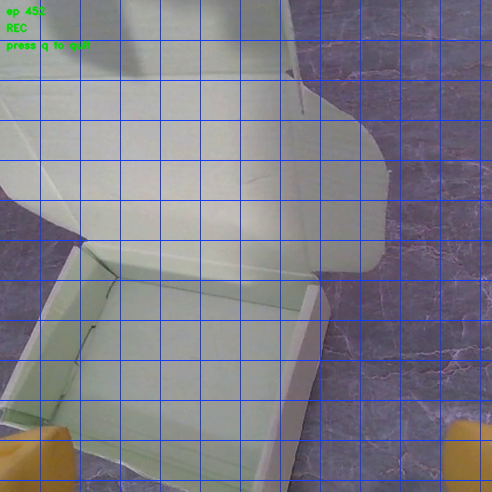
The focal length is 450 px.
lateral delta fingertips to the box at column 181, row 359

left: 4.3 cm

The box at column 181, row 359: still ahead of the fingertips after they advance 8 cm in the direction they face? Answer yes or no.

yes

